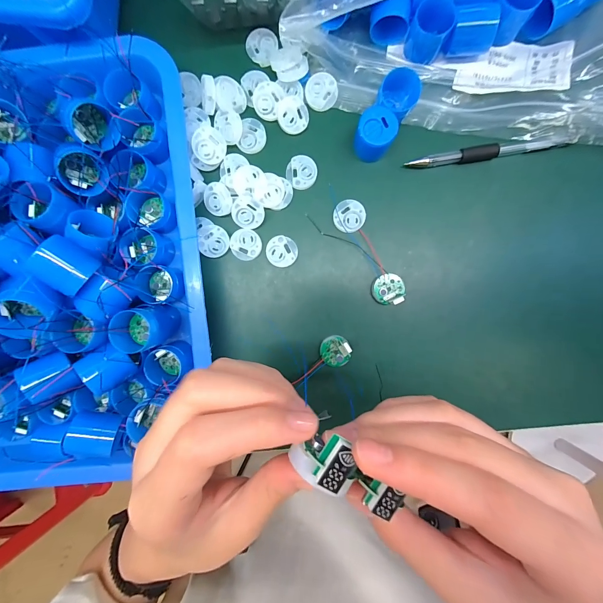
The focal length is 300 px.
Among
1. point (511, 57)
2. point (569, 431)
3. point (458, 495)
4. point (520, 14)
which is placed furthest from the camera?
point (569, 431)

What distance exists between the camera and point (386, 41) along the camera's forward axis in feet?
0.806

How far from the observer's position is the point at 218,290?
260 mm

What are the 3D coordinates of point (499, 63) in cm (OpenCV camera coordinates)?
(15.8, -19.0, 24.1)

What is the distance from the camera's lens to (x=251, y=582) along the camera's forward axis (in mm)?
220

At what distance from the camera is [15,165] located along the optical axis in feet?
0.652

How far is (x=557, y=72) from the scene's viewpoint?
227 mm

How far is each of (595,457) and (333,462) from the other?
1.310m

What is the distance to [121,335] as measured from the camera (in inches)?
8.37

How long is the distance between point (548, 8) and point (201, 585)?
49.3 centimetres

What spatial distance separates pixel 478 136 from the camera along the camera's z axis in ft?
0.792

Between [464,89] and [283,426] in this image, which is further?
[464,89]

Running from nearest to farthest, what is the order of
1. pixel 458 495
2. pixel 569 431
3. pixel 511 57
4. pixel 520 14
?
pixel 458 495
pixel 520 14
pixel 511 57
pixel 569 431

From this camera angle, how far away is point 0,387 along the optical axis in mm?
207

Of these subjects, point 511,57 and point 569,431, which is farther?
point 569,431

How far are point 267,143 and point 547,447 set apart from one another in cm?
126.2

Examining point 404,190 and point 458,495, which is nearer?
point 458,495

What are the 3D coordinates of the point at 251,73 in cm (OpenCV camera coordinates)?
(-4.1, -18.6, 24.5)

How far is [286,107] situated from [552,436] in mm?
1258

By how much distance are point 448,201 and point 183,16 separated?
0.876 feet

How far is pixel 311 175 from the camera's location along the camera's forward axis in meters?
0.249

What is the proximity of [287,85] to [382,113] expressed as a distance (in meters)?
0.083

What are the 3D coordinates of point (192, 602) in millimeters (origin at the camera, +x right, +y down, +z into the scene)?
(-77, 212, 212)
